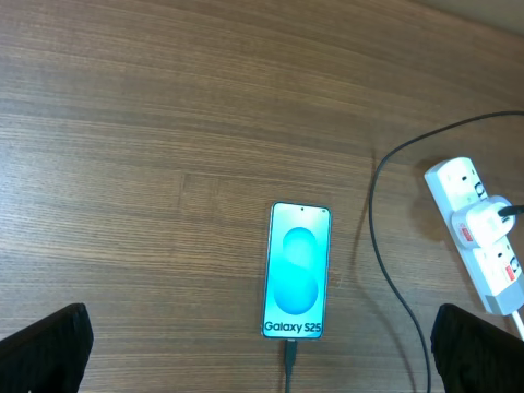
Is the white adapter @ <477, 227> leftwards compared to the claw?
no
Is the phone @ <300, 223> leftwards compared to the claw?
no
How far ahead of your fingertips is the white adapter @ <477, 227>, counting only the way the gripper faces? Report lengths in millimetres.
280 millimetres
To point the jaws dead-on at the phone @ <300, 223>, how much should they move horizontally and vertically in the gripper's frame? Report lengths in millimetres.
right: 39 millimetres and down: 129 millimetres
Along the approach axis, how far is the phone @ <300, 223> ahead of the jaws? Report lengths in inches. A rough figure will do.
11 inches
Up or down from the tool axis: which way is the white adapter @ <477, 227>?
down
